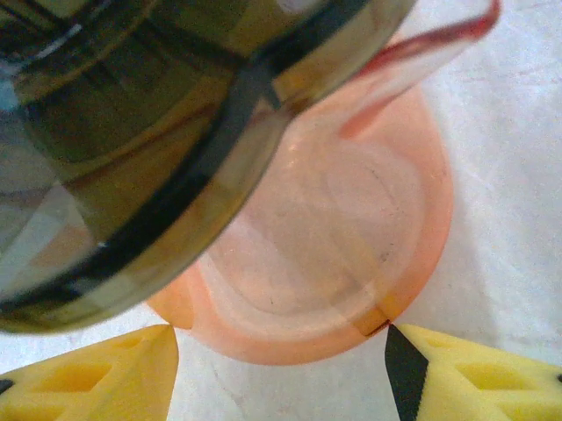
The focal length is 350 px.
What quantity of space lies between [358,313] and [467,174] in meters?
0.057

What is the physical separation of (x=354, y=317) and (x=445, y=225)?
0.041 metres

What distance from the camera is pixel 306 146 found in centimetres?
13.3

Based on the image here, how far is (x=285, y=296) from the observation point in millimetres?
117

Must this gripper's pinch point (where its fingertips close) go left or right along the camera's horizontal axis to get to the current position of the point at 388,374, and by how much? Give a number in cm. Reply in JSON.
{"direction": "right", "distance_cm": 2.9}

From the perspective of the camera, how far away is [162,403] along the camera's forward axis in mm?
83

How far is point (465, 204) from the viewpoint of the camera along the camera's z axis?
108 mm

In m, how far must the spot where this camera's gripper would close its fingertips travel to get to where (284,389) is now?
0.024

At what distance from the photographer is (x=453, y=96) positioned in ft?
0.409

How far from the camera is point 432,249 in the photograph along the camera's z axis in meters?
0.106

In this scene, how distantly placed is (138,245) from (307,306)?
0.306 feet

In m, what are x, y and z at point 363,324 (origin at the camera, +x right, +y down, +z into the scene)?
(0.027, 0.034, 0.105)

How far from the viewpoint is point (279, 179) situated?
0.132m

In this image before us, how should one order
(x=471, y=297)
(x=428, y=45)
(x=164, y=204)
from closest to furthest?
(x=471, y=297) → (x=428, y=45) → (x=164, y=204)

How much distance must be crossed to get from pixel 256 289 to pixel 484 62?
4.61 inches

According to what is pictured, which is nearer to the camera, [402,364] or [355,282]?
[402,364]

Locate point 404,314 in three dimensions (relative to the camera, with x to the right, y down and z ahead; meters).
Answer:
(0.038, 0.031, 0.102)

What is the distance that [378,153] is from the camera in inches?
4.87

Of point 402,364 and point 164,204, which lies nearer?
point 402,364

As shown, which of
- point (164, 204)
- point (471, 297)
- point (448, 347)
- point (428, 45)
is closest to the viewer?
point (448, 347)

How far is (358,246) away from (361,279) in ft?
0.035

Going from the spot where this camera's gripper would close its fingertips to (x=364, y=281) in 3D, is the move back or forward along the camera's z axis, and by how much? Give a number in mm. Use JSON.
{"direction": "forward", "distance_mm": 17}

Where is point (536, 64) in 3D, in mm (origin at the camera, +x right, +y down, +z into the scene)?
(89, -51, 118)

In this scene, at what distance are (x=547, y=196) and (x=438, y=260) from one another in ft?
0.118

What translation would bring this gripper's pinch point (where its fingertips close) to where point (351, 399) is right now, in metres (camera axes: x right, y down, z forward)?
(0.020, 0.019, 0.005)

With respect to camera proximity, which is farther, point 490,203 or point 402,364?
point 490,203

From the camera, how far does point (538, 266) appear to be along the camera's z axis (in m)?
0.094
